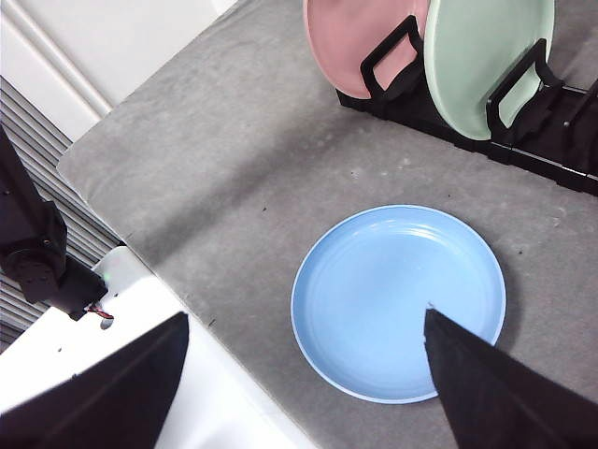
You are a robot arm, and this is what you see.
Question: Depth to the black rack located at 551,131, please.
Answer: Maybe 17.8 inches.

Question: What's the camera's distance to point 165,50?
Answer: The camera is 61.6 inches from point 165,50.

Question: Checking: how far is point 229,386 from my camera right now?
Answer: About 17.0 inches.

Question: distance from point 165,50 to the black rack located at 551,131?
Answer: Roughly 57.6 inches in a straight line.

